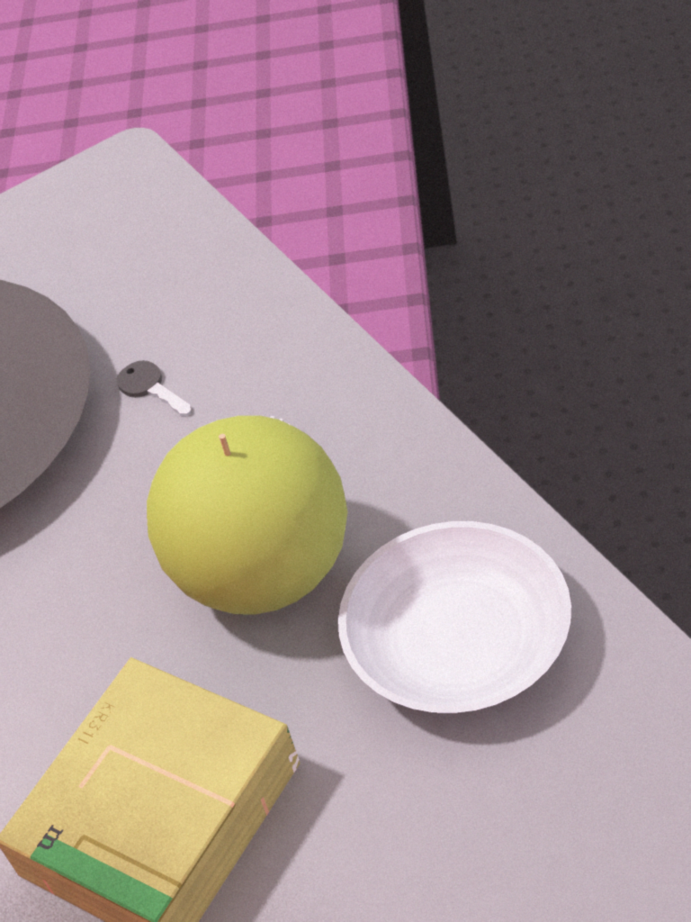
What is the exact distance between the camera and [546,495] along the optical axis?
187.1cm

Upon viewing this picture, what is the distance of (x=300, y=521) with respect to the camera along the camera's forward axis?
605 mm

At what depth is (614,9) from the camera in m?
2.49

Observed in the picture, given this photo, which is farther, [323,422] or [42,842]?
[323,422]

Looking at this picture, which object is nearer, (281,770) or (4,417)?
(281,770)

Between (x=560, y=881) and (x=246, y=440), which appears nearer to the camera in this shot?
(x=560, y=881)

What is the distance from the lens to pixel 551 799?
57.5 cm

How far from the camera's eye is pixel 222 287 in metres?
0.79

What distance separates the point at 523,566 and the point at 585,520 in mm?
1224

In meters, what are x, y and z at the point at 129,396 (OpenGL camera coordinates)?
(-0.101, 0.030, -0.746)

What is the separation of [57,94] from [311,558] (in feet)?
1.39

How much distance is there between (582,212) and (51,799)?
1733mm

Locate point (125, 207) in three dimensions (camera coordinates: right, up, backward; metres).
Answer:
(-0.116, 0.133, -0.840)

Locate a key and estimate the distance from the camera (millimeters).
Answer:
[148,384], 744 millimeters

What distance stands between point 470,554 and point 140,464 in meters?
0.16

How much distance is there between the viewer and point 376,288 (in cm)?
76.8

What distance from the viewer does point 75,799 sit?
0.57m

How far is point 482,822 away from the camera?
574mm
